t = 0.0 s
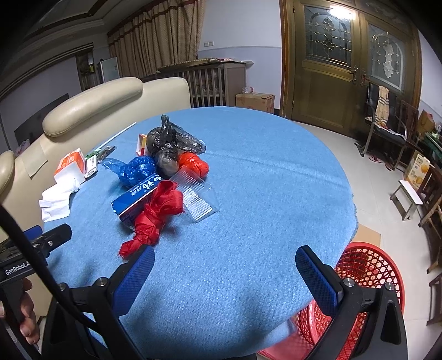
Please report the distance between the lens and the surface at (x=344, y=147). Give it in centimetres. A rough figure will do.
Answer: 171
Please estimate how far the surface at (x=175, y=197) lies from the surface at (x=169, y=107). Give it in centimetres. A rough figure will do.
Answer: 88
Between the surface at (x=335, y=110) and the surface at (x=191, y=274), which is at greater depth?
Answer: surface at (x=335, y=110)
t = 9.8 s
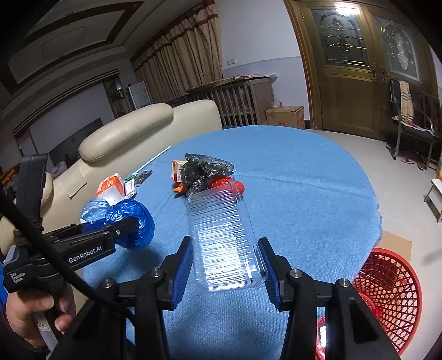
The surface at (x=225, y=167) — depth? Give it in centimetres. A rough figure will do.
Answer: 37
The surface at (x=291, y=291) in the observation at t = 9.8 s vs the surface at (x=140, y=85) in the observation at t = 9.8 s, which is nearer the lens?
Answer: surface at (x=291, y=291) in the observation at t = 9.8 s
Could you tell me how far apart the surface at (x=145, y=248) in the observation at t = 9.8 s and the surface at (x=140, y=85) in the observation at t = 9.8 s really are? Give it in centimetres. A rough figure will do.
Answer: 483
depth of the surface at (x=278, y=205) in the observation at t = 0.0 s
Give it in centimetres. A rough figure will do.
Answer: 27
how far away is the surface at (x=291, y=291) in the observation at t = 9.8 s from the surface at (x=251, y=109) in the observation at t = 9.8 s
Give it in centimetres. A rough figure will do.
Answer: 230
